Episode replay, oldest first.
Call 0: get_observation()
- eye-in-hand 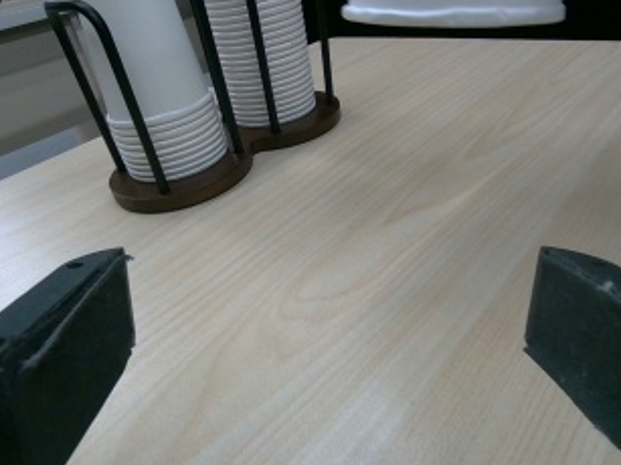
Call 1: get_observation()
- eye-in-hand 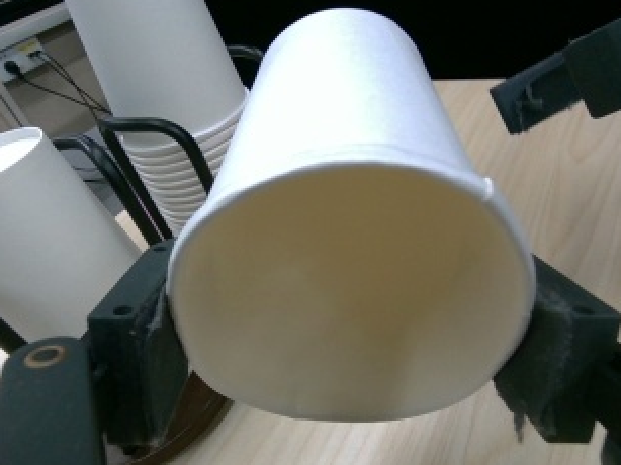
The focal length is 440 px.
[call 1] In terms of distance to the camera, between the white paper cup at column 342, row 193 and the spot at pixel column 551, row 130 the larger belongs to the spot at pixel column 551, row 130.
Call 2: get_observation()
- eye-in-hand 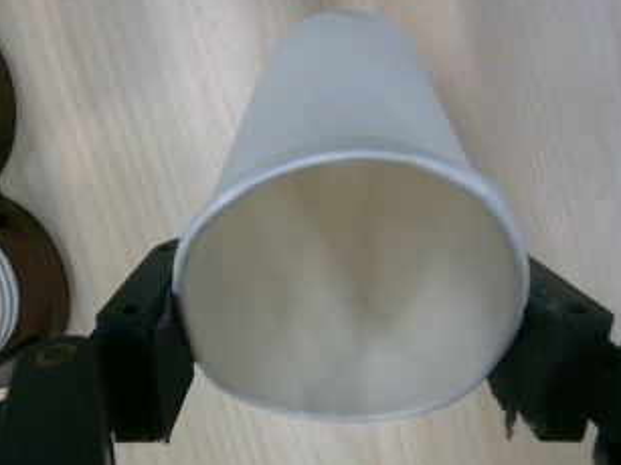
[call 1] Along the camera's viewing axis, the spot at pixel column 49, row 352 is 2.4 inches out.
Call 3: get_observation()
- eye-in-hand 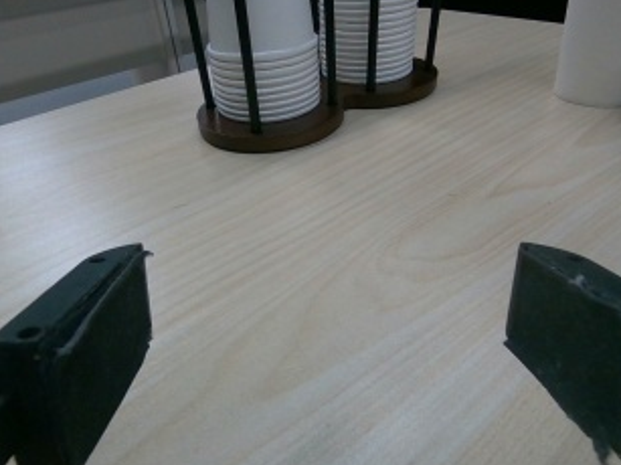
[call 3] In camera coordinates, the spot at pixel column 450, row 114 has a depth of 12.5 inches.
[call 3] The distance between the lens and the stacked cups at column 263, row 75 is 10.7 inches.
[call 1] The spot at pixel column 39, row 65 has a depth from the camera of 52.8 inches.
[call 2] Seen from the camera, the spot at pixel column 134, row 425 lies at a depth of 2.7 inches.
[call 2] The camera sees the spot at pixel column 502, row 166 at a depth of 7.1 inches.
